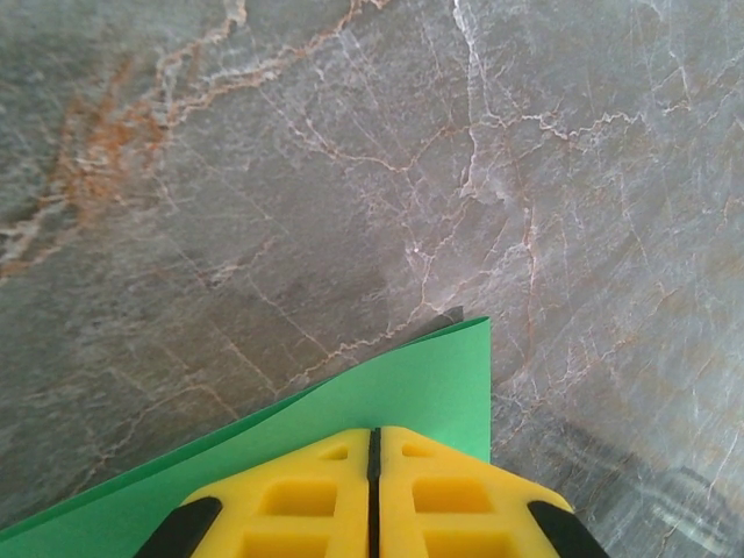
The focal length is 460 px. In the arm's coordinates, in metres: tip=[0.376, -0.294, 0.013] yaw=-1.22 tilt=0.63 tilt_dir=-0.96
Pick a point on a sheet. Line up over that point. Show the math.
Sheet: pixel (430, 378)
Where the gripper would land: (370, 447)
Error right in the image ≈ 0.012 m
Error up in the image ≈ 0.014 m
Image right, in the arm's axes = (cos(yaw), sin(yaw)) = (cos(-1.22), sin(-1.22)) = (0.344, -0.939)
Image up, in the arm's axes = (-sin(yaw), cos(yaw)) = (0.939, 0.344)
Move = error right × image right + error up × image up = 0.012 × (0.344, -0.939) + 0.014 × (0.939, 0.344) = (0.017, -0.006) m
New position = tip + move = (0.376, -0.294) + (0.017, -0.006) = (0.393, -0.300) m
Distance to move = √(0.017² + (-0.006)²) = 0.018 m
Already lined up (within 0.02 m)? 0.018 < 0.02, so yes
